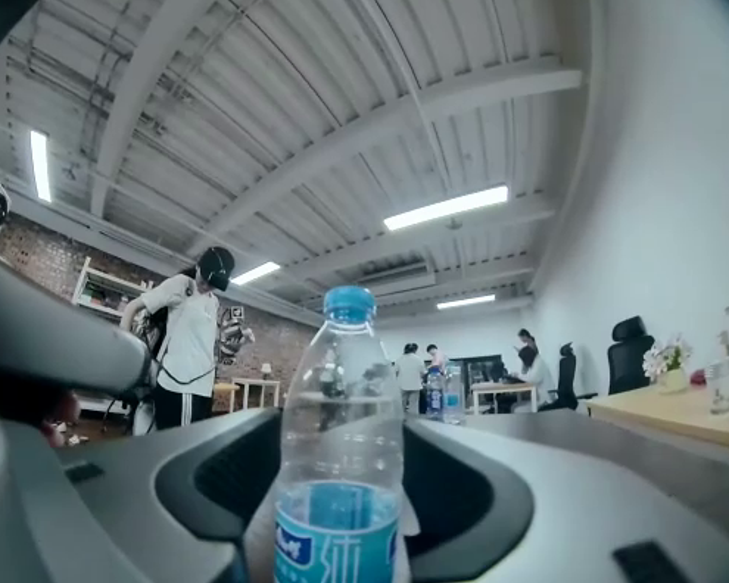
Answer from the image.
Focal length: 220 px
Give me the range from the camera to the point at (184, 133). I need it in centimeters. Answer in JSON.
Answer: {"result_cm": 161.6}
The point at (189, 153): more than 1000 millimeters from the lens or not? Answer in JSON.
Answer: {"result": true}
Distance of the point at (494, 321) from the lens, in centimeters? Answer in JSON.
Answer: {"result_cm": 485.7}
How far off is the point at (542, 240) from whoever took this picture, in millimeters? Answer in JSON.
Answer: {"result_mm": 3261}
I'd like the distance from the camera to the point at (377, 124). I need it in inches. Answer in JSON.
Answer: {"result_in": 63.8}
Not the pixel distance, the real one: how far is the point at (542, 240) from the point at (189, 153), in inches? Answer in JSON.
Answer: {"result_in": 204.5}
